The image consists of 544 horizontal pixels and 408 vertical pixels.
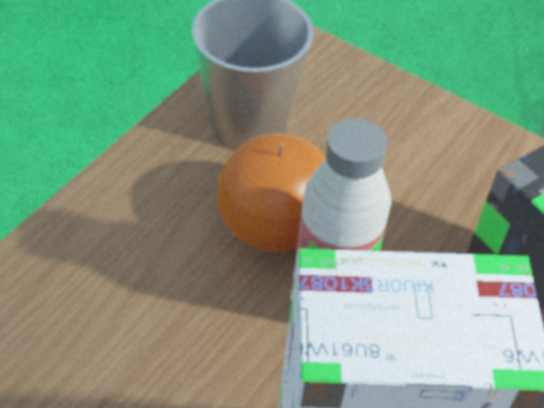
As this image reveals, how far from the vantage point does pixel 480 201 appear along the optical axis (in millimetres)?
641

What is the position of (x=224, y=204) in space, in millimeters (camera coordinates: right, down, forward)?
(-30, 0, 574)

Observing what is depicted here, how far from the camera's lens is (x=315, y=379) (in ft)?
1.17

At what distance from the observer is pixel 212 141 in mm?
664

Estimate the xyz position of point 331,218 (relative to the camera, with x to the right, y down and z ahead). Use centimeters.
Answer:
(3.1, 0.8, 48.9)

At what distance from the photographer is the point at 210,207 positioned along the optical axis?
2.051ft

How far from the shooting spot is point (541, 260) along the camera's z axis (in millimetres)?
490

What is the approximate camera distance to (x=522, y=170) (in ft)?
1.60

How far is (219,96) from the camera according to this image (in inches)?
24.17

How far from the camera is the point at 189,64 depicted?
6.920 feet

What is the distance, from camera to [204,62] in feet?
1.96

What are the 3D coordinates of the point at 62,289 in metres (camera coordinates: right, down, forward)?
(-0.133, 0.054, 0.577)

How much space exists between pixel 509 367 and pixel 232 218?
243 mm
